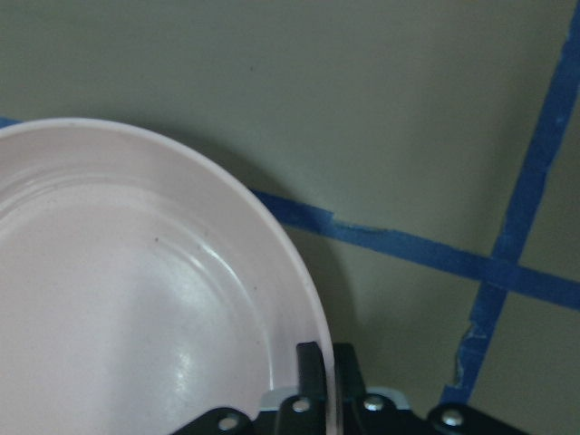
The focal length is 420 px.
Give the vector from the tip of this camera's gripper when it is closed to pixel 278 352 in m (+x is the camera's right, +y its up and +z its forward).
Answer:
(-0.018, 0.005, 0.006)

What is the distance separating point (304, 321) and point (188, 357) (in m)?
0.054

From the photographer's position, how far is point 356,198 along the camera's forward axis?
15.9cm

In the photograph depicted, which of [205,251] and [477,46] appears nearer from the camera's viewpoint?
[477,46]

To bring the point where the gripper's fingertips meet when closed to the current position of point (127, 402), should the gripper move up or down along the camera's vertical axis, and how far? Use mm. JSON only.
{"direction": "down", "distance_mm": 20}

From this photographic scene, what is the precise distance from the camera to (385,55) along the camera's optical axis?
15.3 cm

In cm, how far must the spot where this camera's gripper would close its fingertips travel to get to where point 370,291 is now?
3.4

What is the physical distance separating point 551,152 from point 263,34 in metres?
0.113

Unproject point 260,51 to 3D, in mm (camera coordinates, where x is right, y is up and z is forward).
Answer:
(-12, 64, 160)

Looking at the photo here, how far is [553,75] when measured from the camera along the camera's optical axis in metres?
0.145

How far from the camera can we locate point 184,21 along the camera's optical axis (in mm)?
163

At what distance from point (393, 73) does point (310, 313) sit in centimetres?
9.2

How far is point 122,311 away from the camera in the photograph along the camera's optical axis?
6.83 inches

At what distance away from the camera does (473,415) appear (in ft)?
0.348

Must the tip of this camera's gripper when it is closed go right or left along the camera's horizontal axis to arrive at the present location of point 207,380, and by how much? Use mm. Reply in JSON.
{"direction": "left", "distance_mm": 47}

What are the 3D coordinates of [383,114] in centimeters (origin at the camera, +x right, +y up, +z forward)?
(3.4, 3.9, 15.5)

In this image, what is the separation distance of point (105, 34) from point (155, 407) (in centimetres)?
15.4

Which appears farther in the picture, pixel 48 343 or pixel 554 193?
pixel 48 343

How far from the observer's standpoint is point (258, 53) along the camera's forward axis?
0.525 ft

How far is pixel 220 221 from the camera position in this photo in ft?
0.536

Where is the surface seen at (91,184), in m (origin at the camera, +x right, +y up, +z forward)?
(-0.080, 0.014, 0.168)

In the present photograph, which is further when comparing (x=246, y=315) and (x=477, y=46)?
(x=246, y=315)

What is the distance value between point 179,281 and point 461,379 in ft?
0.382

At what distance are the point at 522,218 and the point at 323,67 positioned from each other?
91 mm

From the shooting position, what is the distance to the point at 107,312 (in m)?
0.174
